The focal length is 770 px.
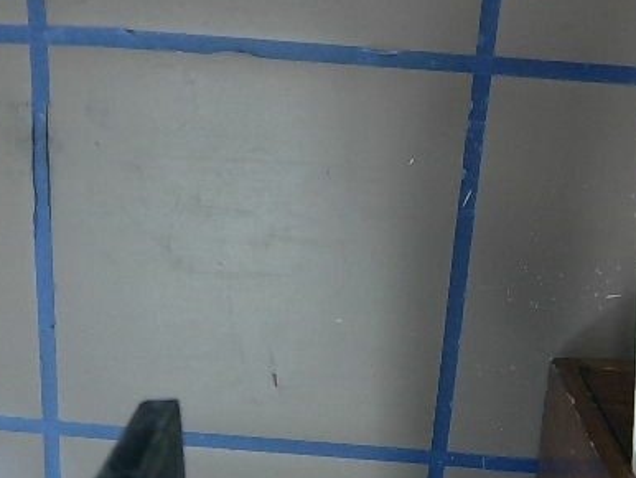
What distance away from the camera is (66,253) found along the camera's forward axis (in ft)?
1.478

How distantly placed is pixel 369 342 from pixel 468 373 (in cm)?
6.1

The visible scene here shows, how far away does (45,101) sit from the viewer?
426 mm

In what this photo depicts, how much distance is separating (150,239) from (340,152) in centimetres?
12.0

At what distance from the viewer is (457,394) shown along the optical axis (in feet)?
1.493

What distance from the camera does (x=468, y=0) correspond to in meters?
0.393

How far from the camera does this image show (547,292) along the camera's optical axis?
1.420 ft

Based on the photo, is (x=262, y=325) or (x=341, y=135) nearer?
(x=341, y=135)

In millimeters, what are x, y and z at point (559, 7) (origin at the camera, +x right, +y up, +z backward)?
(125, 120, -390)

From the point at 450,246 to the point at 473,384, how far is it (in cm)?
8.6

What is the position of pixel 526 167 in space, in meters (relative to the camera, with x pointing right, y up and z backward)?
(0.114, 0.039, -0.414)

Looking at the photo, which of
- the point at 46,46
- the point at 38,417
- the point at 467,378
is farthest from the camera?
the point at 38,417

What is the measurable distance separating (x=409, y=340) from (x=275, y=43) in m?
0.184

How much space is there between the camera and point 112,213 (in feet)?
1.447

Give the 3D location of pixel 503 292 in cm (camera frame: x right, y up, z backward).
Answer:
(10.6, -3.1, -43.5)

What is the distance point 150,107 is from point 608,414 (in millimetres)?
289

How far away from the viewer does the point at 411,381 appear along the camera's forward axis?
1.493 ft

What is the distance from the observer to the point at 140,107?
0.423 meters

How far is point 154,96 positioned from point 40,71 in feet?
0.205

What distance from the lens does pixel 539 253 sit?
16.81 inches

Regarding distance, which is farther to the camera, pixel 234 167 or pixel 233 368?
pixel 233 368

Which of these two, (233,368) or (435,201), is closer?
(435,201)

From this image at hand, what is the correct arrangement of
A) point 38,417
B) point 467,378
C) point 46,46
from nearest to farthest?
point 46,46 → point 467,378 → point 38,417
